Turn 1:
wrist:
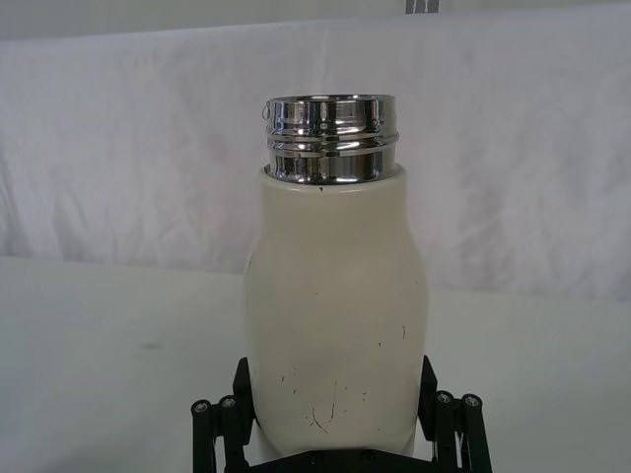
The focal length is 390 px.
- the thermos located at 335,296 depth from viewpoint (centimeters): 12.0
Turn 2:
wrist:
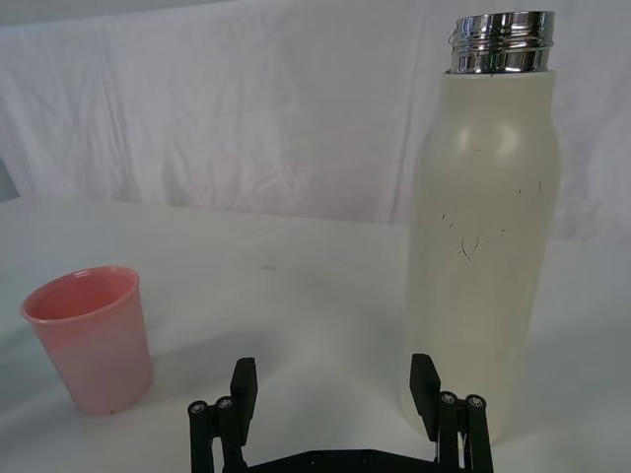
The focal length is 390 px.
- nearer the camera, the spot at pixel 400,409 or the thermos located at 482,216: thermos located at 482,216
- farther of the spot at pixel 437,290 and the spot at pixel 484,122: spot at pixel 437,290
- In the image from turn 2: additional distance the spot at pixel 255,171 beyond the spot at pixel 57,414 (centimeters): 39.7
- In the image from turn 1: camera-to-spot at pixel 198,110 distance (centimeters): 51.0
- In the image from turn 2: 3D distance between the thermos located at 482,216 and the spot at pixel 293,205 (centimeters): 50.4
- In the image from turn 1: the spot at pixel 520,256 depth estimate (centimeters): 49.6
